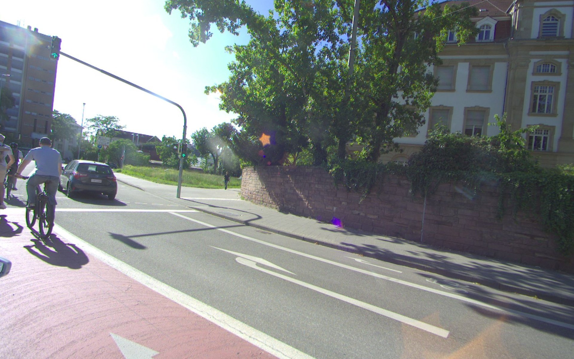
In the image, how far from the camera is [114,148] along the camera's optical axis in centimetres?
7969

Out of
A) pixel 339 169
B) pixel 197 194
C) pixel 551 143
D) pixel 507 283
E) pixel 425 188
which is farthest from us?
pixel 551 143

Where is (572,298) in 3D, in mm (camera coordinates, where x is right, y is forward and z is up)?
(5701, 5914, -2129)

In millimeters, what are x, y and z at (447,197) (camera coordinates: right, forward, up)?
(5242, 9739, -320)

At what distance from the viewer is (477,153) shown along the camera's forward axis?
977 cm

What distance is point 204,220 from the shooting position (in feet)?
34.6

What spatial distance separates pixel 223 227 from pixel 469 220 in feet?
25.7

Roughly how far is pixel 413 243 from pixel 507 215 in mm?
2763

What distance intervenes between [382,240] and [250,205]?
30.6ft

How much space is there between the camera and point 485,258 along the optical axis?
869 cm

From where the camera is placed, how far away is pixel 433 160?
33.6ft

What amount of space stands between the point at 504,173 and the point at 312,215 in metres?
7.47

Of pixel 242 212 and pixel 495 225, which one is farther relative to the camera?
pixel 242 212

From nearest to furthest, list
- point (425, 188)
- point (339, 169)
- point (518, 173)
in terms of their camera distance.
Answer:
point (518, 173)
point (425, 188)
point (339, 169)

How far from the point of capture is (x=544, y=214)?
8090mm

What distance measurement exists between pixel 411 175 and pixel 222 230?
6690 mm

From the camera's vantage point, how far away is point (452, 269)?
7138 mm

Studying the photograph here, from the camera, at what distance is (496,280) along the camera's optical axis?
6.57 meters

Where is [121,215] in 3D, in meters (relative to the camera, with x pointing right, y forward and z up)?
(-5.27, 9.34, -0.84)

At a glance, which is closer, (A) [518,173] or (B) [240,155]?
(A) [518,173]

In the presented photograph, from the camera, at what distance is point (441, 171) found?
9879 mm

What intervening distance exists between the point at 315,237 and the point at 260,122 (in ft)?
28.4

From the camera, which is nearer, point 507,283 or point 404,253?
point 507,283
